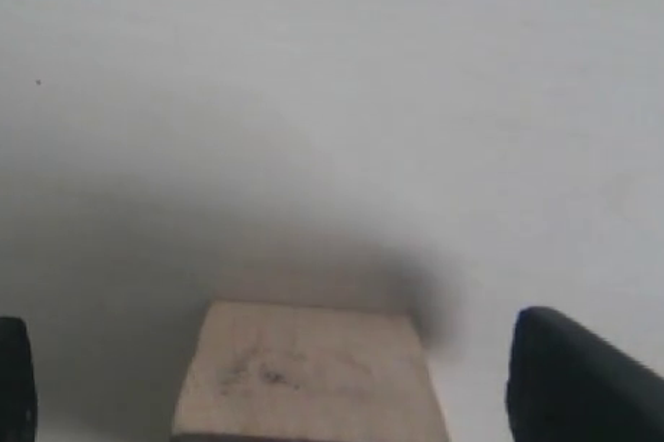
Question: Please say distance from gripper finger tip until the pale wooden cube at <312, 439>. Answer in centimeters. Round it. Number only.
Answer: 2

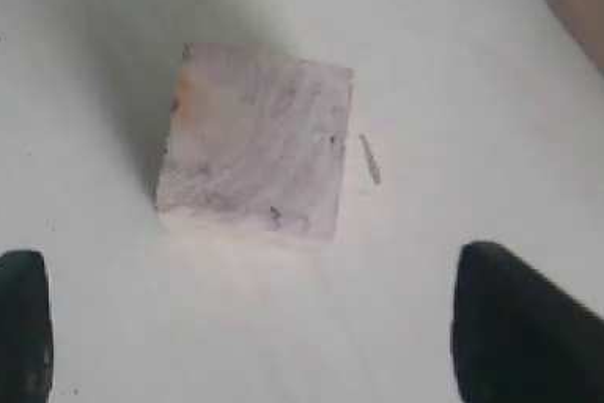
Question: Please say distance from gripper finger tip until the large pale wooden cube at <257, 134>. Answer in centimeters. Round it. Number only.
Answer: 5

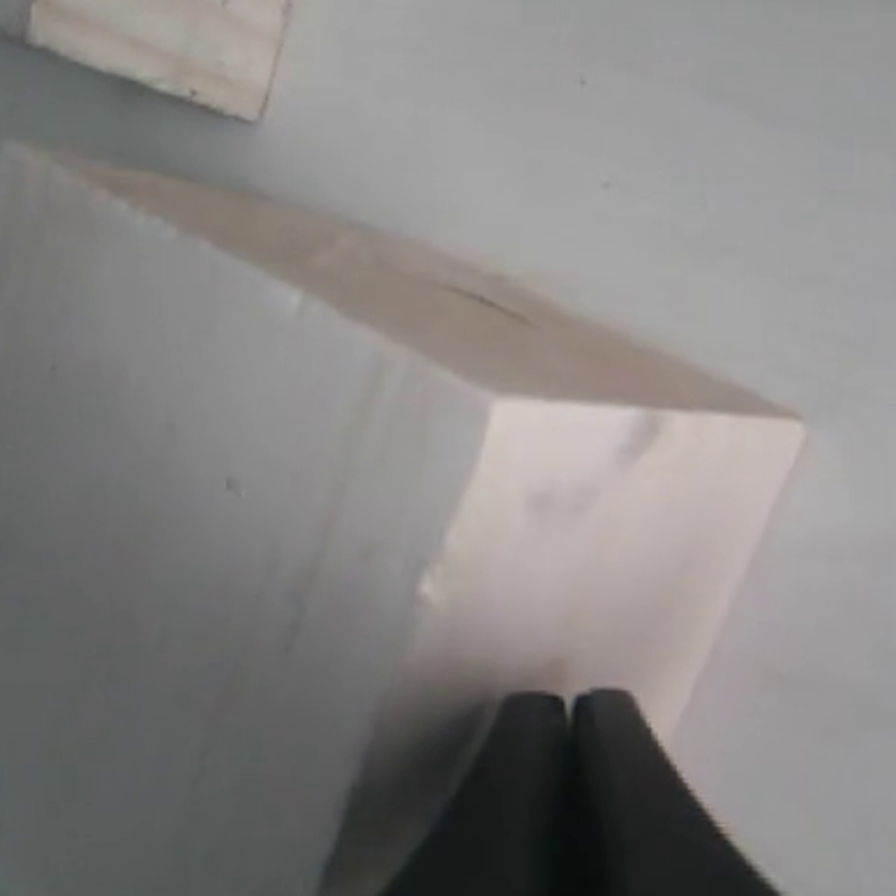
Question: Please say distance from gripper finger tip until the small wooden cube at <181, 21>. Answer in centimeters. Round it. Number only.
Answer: 15

